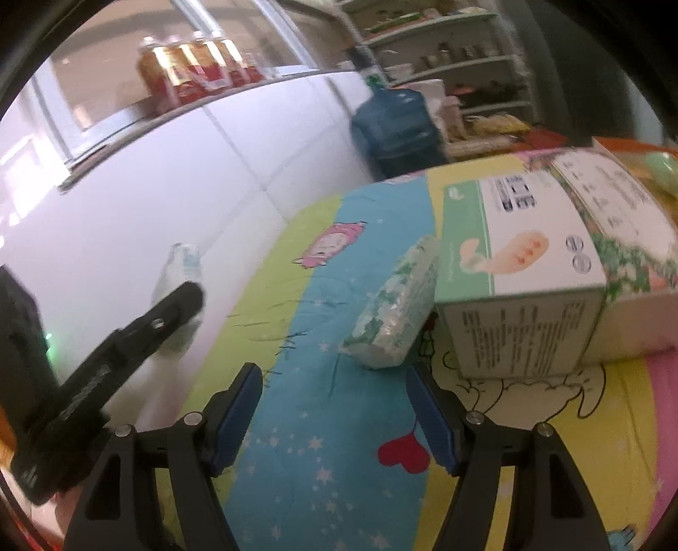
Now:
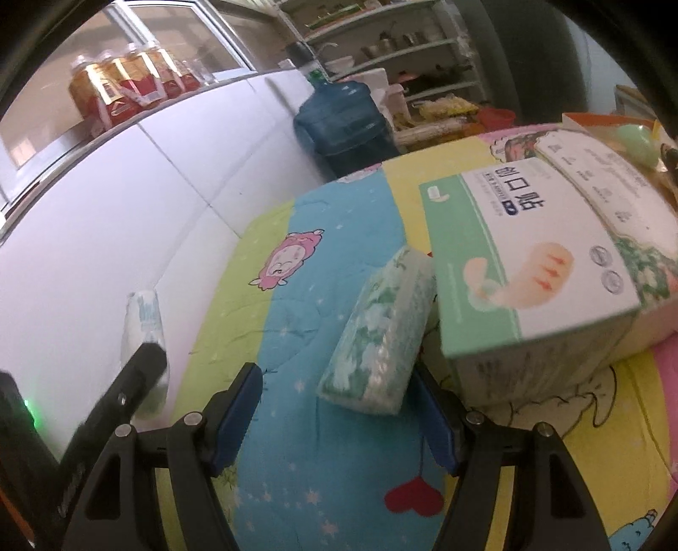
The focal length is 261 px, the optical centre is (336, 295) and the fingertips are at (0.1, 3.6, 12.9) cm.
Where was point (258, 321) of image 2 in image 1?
[296, 293]
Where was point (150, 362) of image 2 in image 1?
[189, 299]
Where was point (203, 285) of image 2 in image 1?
[248, 260]
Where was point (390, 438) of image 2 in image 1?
[393, 398]
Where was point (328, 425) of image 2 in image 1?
[343, 379]
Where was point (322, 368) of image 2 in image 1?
[346, 331]
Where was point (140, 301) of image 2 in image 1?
[185, 250]
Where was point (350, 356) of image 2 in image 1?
[369, 312]
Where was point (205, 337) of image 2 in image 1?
[244, 304]
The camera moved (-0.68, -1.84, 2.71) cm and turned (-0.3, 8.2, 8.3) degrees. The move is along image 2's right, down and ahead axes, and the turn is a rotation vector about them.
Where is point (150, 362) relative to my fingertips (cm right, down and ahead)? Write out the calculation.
Same point in image 1: (189, 299)
Lens distortion: too large to triangulate
Depth ~ 11.2 cm
Right of the camera ~ -10.1 cm
Down from the camera ~ 3.6 cm
Offset = (right, down, depth) - fingertips = (-10.1, 3.6, 11.2) - (0.1, 3.6, 12.9) = (-10.2, 0.0, -1.7) cm
Between the fingers? no
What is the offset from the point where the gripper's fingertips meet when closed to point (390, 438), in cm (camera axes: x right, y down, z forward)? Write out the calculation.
Same point in image 1: (393, 398)
Lens distortion: too large to triangulate
Depth ~ 11.3 cm
Right of the camera ~ 2.7 cm
Down from the camera ~ 7.1 cm
Offset = (right, down, depth) - fingertips = (2.7, 7.1, 11.3) - (0.1, 3.6, 12.9) = (2.6, 3.5, -1.6) cm
Between the fingers? no
